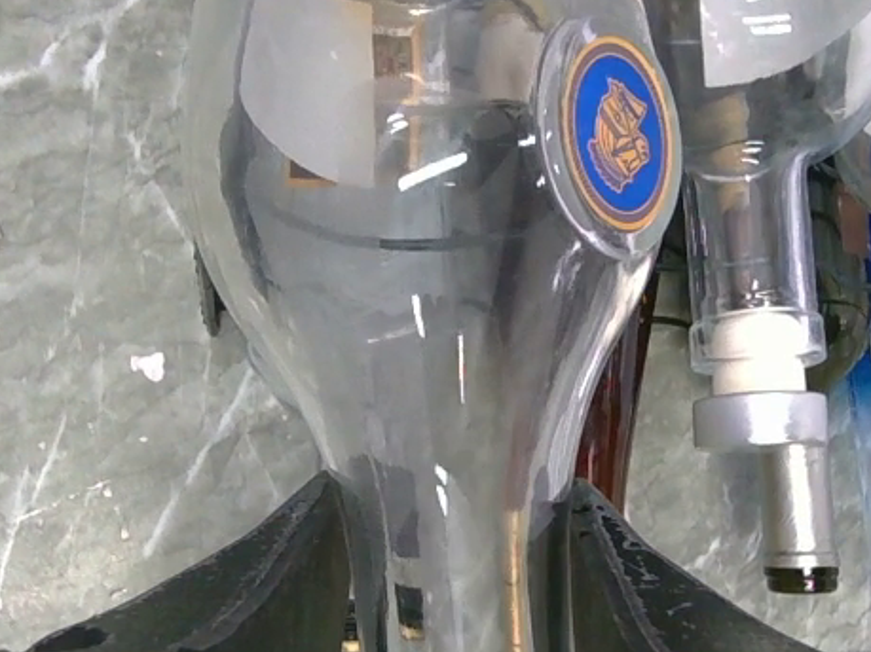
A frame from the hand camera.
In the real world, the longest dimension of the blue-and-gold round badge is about 26 millimetres.
